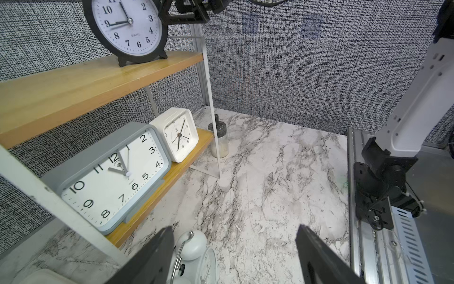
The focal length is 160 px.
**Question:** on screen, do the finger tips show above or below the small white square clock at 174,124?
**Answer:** below

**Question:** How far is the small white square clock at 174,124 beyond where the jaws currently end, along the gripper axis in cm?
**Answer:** 23.0 cm

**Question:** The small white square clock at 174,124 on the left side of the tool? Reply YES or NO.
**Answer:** YES

